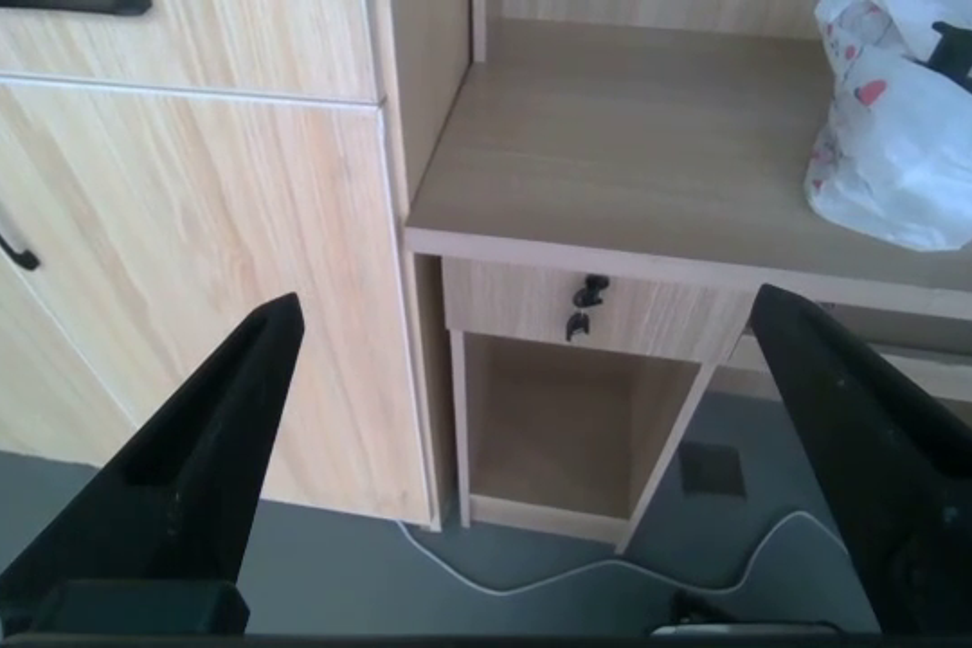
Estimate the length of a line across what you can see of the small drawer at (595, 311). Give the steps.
Actual size ≈ 28.5 cm
Opposite edges: (445, 294), (740, 329)
Size in pixels = √((740 - 445)² + (329 - 294)²) = 297 px
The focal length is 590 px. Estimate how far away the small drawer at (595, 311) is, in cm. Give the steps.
Distance from the camera = focal length · actual size / size in pixels = 590 · 28.5 / 297 = 56.6 cm
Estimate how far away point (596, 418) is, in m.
1.044
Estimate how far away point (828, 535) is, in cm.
103.2
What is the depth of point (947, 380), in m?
0.564
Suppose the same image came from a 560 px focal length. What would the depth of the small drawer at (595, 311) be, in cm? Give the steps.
Distance from the camera = focal length · actual size / size in pixels = 560 · 28.5 / 297 = 53.7 cm
